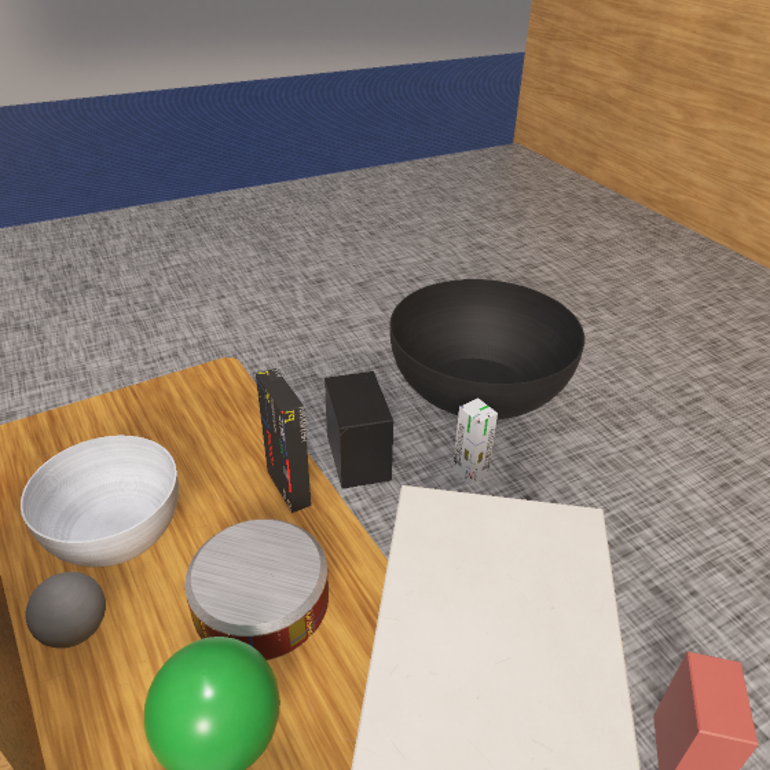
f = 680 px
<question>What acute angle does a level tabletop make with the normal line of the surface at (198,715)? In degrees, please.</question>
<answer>55 deg.</answer>
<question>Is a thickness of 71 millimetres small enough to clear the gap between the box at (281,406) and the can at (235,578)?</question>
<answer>No.</answer>
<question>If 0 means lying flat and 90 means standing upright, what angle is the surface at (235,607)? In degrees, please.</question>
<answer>0 deg.</answer>
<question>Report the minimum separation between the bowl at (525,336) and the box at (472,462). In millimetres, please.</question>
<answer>13 millimetres.</answer>
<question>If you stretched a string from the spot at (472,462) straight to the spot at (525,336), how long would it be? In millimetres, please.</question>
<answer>180 millimetres.</answer>
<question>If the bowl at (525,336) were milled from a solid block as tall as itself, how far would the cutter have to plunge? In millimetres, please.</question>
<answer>64 millimetres.</answer>
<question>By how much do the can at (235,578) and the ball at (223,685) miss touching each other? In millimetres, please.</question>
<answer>9 millimetres.</answer>
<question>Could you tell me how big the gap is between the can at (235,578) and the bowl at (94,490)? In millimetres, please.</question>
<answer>33 millimetres.</answer>
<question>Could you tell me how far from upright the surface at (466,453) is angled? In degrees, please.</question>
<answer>0 deg.</answer>
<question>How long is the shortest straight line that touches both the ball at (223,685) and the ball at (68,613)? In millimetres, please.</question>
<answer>65 millimetres.</answer>
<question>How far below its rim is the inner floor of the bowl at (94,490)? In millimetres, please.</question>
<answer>44 millimetres.</answer>
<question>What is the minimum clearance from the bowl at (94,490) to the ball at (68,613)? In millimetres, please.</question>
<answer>9 millimetres.</answer>
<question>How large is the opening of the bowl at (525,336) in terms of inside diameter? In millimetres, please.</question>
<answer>159 millimetres.</answer>
